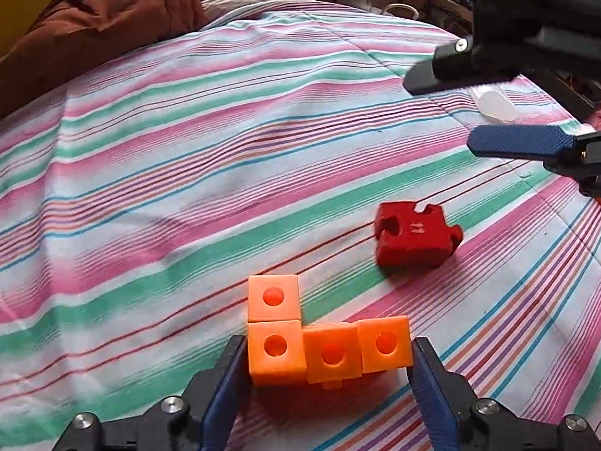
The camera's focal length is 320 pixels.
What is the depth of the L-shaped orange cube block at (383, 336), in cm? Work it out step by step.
Real size ≈ 1.9 cm
Edge pixels: (381, 317), (388, 369)
Apparent size = √((388 - 381)² + (369 - 317)²) = 52 px
Depth = focal length · real size / apparent size = 320 · 1.9 / 52 = 11.7 cm
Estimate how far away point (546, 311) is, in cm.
15.5
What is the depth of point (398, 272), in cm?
15.7
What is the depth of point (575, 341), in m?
0.146
